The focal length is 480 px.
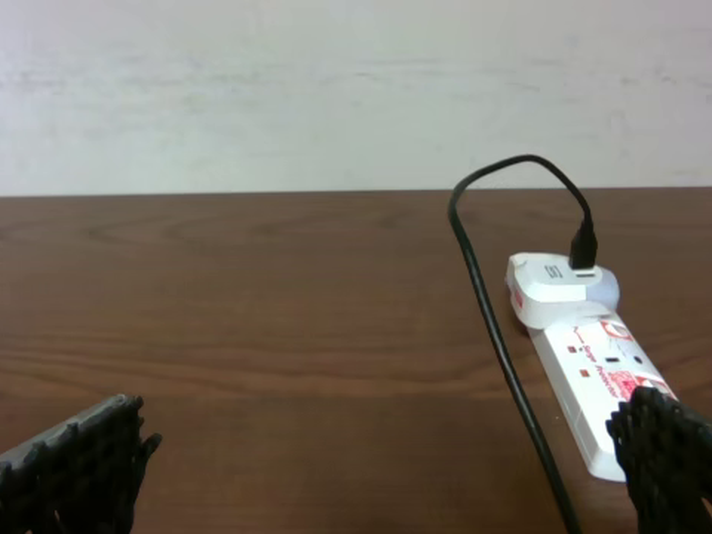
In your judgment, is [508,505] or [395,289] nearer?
[508,505]

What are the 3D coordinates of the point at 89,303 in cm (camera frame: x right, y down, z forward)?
(-23.9, 3.3, 43.7)

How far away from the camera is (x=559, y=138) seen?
0.569m

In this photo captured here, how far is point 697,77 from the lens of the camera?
52.6 centimetres

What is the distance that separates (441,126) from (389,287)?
243 millimetres

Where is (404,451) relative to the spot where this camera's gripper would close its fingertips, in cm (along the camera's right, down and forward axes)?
(2.6, 7.5, 18.8)

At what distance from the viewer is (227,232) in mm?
537

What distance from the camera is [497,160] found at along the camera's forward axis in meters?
0.585

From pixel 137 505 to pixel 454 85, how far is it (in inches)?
19.46

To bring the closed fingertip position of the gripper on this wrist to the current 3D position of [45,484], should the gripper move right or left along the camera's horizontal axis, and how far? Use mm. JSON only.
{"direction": "left", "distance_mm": 48}

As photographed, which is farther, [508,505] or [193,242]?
[193,242]

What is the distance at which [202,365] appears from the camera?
358mm

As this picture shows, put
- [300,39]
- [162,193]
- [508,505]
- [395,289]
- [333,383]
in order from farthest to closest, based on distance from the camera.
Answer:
1. [162,193]
2. [300,39]
3. [395,289]
4. [333,383]
5. [508,505]

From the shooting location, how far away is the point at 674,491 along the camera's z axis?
0.074 m

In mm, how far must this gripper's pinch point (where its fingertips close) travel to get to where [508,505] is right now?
196

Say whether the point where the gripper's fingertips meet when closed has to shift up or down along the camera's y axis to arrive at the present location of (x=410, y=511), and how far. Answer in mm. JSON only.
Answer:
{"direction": "down", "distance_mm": 94}

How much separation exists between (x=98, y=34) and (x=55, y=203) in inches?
9.01

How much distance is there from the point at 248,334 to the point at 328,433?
0.399ft

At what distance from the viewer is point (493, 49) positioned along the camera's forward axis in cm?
52.2

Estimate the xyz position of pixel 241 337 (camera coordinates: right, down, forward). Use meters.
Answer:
(-0.090, 0.055, 0.382)

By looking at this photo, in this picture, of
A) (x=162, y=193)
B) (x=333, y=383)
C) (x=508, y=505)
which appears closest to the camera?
(x=508, y=505)

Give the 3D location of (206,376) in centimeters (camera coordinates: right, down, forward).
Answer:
(-10.7, 7.8, 34.9)

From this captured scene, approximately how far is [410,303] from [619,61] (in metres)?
0.377

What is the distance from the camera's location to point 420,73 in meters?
0.537

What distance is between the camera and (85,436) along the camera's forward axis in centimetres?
8.1

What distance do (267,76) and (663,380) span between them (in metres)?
0.479

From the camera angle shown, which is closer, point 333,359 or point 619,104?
point 333,359
